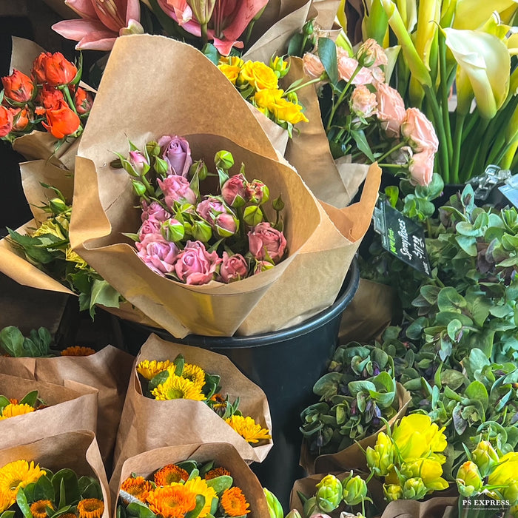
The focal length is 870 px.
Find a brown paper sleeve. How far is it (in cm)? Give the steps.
Location: (188, 413)
Edges: (123, 413), (266, 402)
Span in the image = √((266 − 123)² + (413 − 402)²) = 143 px
True span ≈ 13.5 cm
Depth = focal length × true span / span in the image = 870 × 13.5 / 143 = 82.1 cm
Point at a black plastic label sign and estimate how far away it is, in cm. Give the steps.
Location: (402, 237)
Edges: (377, 205), (430, 276)
Span in the image = √((430 − 377)² + (276 − 205)²) = 89 px
True span ≈ 10.7 cm
Depth = focal length × true span / span in the image = 870 × 10.7 / 89 = 104.6 cm
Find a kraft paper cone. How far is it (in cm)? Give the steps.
Location: (206, 137)
Edges: (146, 35), (206, 334)
Span in the image = √((206 − 146)² + (334 − 35)²) = 305 px
True span ≈ 29.6 cm
Depth = focal length × true span / span in the image = 870 × 29.6 / 305 = 84.4 cm
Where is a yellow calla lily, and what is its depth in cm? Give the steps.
Location: (482, 66)
Edges: (466, 29), (499, 107)
Span in the image = √((499 − 466)² + (107 − 29)²) = 85 px
True span ≈ 10.4 cm
Depth = focal length × true span / span in the image = 870 × 10.4 / 85 = 106.4 cm
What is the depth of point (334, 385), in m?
0.98
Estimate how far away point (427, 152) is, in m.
1.03
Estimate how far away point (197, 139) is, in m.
0.91
